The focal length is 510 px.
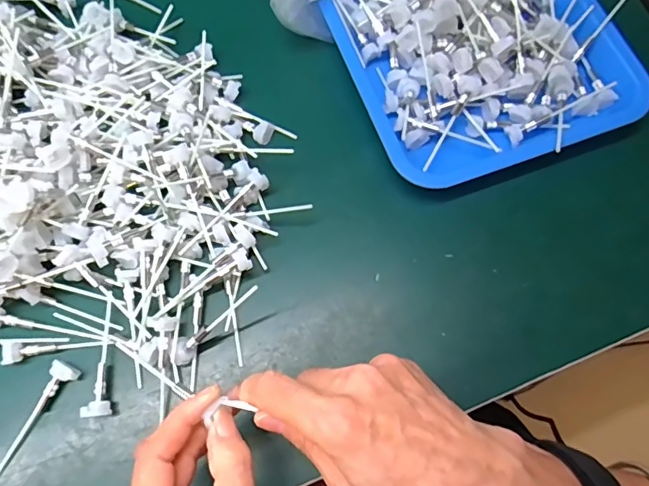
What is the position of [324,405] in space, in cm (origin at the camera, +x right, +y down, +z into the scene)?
(0.0, 7.4, 23.3)

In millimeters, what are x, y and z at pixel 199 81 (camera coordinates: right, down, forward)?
(-104, -135, 421)

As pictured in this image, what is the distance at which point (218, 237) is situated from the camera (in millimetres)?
382

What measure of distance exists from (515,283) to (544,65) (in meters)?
0.18

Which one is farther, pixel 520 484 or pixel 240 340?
pixel 240 340

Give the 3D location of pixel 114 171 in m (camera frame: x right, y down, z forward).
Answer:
(-0.157, -0.053, 0.378)

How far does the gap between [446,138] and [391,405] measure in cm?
24.1

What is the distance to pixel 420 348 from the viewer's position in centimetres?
37.1

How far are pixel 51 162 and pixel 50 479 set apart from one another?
0.22m

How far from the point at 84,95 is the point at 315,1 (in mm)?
208

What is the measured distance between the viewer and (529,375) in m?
0.36

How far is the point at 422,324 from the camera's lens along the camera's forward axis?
37.8 cm

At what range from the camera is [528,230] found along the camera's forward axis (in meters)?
0.41

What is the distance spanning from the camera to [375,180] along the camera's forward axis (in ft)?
1.35

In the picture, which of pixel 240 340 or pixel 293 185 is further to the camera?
pixel 293 185

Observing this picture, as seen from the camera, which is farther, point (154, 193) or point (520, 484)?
point (154, 193)

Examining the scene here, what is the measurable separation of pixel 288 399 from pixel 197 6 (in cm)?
39.0

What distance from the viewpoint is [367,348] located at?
369 millimetres

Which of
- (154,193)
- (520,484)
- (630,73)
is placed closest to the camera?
(520,484)

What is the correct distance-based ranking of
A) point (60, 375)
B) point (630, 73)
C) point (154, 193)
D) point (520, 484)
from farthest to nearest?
1. point (630, 73)
2. point (154, 193)
3. point (60, 375)
4. point (520, 484)

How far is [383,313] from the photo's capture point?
37.7cm

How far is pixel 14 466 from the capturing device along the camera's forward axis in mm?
341
